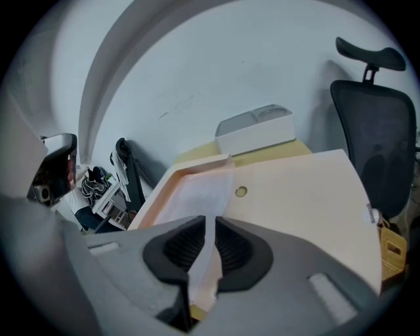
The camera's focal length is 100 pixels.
between the spot at <226, 136> and the spot at <219, 202> which is further from camera

The spot at <226, 136>

Judging from the image, how far is the spot at <261, 191> from the spot at <149, 156>?

842 millimeters

Relative to the camera, is the spot at <261, 191> farther off than the spot at <251, 136>?

No

How far away does the spot at <202, 199> sit from the point where this was shot?

260 millimeters

Find the depth of the spot at <180, 84>.

388 millimeters

I want to know how far the spot at <149, 156> is from the camera.

750 millimeters

